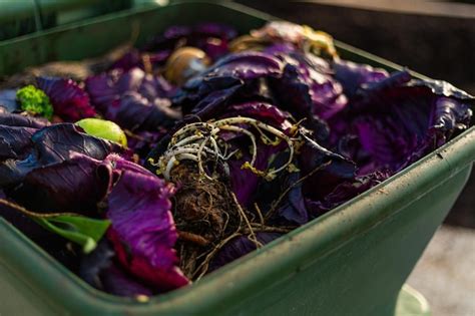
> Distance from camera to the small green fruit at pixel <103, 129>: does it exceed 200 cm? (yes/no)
No
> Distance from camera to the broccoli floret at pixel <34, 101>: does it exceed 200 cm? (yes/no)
No
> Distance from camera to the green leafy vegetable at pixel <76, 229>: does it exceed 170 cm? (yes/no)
No
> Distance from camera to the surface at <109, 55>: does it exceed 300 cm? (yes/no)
No
